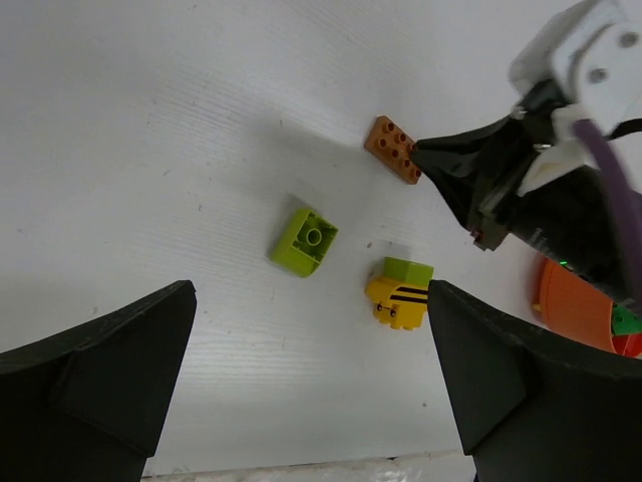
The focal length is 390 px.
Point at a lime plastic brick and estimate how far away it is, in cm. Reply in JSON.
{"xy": [302, 248], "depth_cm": 30.2}
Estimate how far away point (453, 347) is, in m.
0.122
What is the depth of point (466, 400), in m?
0.111
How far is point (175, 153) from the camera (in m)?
0.262
